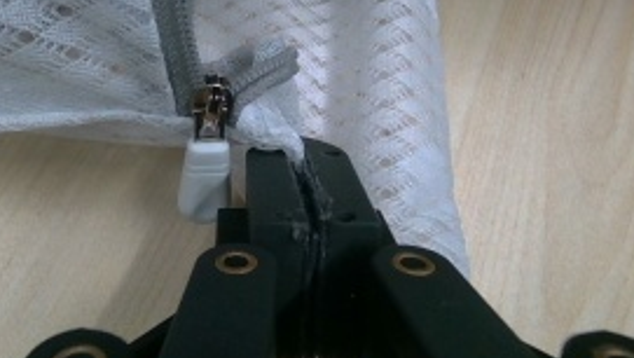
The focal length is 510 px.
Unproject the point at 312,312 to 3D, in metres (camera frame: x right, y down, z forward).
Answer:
(-0.001, 0.020, 0.079)

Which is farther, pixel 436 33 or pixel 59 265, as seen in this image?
pixel 436 33

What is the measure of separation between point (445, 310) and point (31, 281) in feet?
0.29

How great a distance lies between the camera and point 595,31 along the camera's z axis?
0.16 metres

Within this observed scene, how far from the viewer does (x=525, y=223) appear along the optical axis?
0.14 m

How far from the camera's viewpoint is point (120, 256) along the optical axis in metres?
0.11

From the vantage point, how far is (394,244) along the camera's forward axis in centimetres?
7.6

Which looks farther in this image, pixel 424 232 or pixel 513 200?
pixel 513 200

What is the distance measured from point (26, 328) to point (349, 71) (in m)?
0.09

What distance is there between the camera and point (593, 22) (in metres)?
0.16

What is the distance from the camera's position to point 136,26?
70 mm

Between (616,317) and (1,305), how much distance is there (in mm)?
144

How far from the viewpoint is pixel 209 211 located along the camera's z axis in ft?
0.30

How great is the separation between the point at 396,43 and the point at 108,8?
71 mm

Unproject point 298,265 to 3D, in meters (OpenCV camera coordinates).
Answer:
(-0.003, 0.013, 0.075)

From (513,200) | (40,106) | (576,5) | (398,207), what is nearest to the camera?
(40,106)

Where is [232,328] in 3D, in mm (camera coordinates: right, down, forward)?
(-10, 17, 57)

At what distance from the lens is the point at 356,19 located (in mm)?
126

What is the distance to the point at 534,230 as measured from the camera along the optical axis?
13.7 cm

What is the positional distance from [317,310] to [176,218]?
2.05 inches

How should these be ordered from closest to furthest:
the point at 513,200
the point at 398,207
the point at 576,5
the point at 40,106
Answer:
1. the point at 40,106
2. the point at 398,207
3. the point at 513,200
4. the point at 576,5

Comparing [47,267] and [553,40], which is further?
[553,40]
